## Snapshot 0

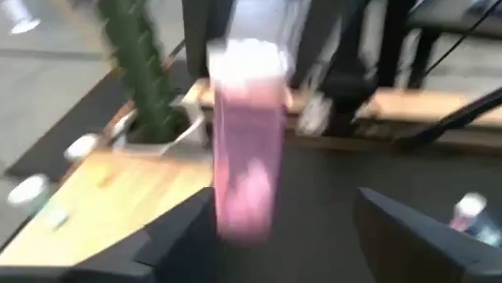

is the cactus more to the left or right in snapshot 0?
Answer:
left
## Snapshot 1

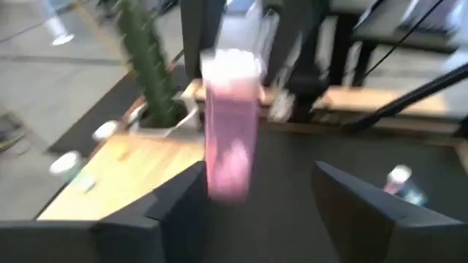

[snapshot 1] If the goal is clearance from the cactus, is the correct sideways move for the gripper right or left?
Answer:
right
